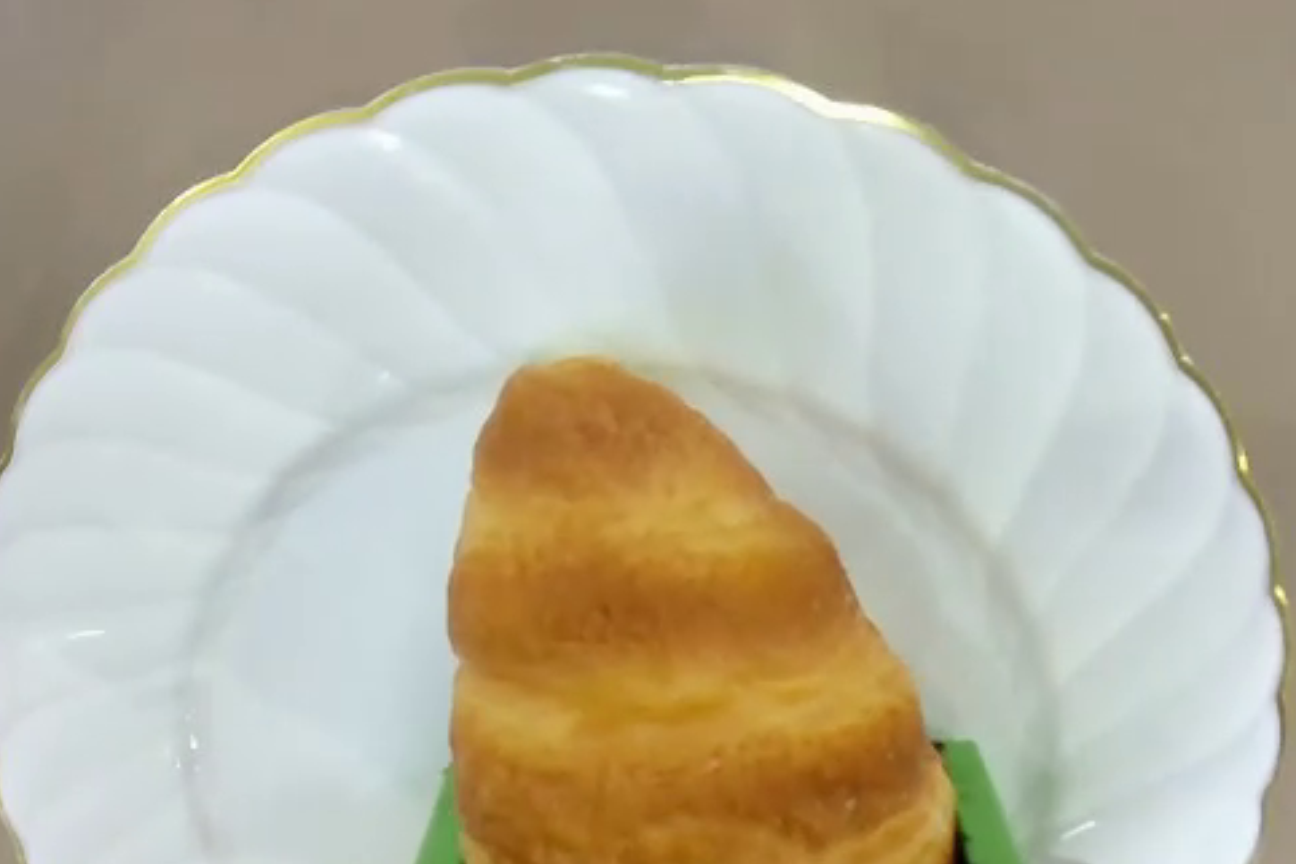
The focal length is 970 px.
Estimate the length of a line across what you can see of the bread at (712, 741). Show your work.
Physical span ≈ 5.5 cm
Edge pixels: (455, 748), (924, 736)
Span in the image = sqrt((924 - 455)^2 + (748 - 736)^2) = 469 px
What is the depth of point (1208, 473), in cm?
12.4
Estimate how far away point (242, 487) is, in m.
0.134
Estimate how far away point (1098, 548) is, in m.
0.130
